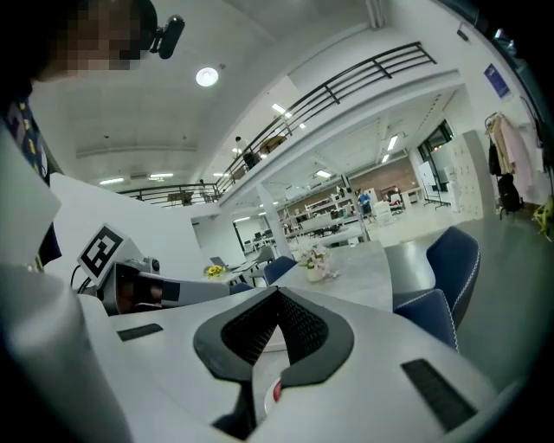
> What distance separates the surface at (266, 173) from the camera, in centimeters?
311.1 cm from the camera.
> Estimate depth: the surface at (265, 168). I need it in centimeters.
It's roughly 306.2 cm from the lens.
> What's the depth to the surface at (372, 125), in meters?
Depth: 2.209 m.
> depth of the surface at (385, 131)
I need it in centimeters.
Roughly 248.6 cm from the viewpoint.
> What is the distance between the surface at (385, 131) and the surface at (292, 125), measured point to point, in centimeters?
Roughly 253.9 cm in a straight line.
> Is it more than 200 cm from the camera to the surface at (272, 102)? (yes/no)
Yes
